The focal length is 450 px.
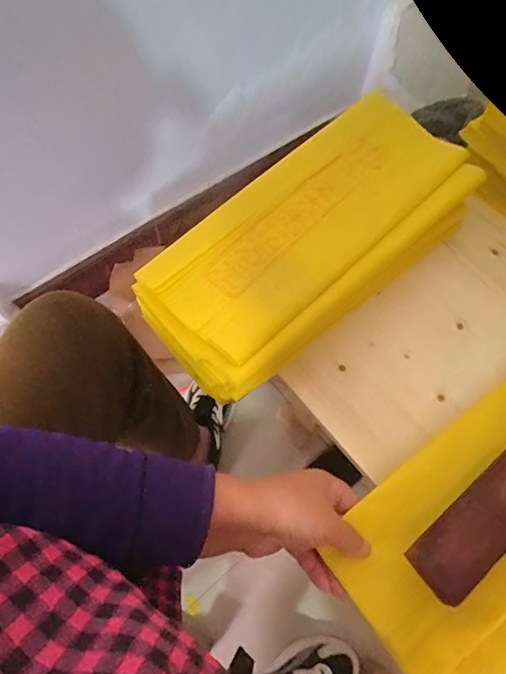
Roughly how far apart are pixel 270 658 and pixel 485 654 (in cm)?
45.5

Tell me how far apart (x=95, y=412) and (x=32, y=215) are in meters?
0.381

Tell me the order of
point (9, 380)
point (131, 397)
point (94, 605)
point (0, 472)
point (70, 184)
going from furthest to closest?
1. point (70, 184)
2. point (131, 397)
3. point (9, 380)
4. point (0, 472)
5. point (94, 605)

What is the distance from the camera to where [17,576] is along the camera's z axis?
0.193 metres

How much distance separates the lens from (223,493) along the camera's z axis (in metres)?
0.315

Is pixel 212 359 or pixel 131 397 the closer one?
pixel 212 359

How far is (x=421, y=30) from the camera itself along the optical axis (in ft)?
3.063

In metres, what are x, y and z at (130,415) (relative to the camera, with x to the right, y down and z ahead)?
(-0.151, 0.097, 0.554)

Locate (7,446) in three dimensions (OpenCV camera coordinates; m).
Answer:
(-0.158, 0.070, 0.287)

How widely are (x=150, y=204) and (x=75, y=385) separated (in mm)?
522

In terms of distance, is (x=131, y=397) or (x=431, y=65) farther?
(x=431, y=65)

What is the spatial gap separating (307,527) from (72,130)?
23.27 inches

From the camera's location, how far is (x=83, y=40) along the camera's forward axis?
50.9cm

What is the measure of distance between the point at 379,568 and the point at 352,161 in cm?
39.4

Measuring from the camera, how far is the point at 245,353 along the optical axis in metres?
0.380

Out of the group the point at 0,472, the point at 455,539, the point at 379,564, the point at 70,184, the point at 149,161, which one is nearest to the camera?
the point at 0,472

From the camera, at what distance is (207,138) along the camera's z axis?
88.7cm

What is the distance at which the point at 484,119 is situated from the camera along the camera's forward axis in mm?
543

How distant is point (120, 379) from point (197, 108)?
55.1cm

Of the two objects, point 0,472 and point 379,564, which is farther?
point 379,564

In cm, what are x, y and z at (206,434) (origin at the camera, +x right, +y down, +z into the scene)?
(-7.7, 16.2, 74.3)

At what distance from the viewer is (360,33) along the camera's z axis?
37.26 inches

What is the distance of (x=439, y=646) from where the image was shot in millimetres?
333
